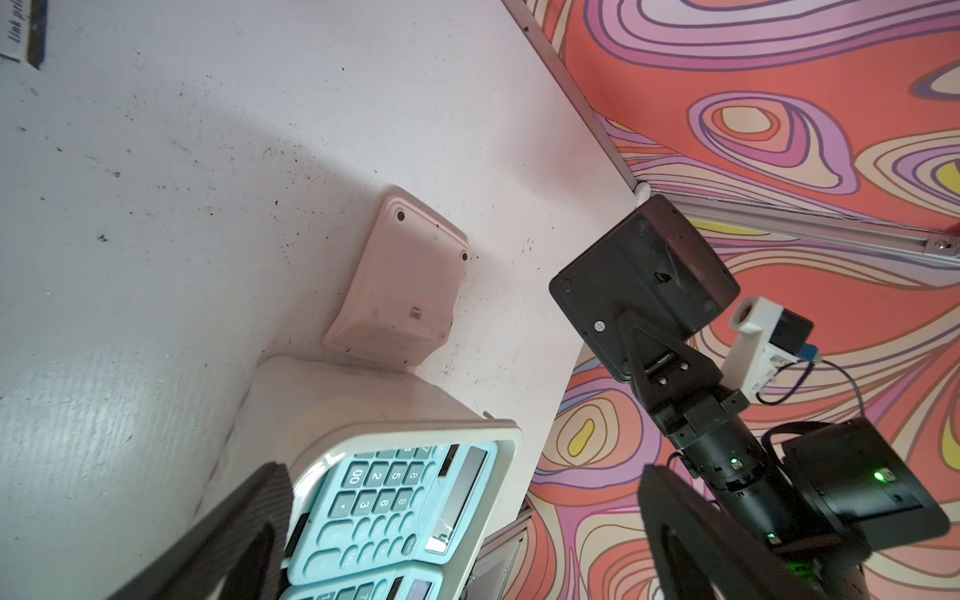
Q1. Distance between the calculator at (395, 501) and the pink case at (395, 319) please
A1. Roughly 14 cm in a straight line.

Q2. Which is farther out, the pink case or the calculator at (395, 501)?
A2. Farther: the pink case

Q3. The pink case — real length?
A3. Around 15 cm long.

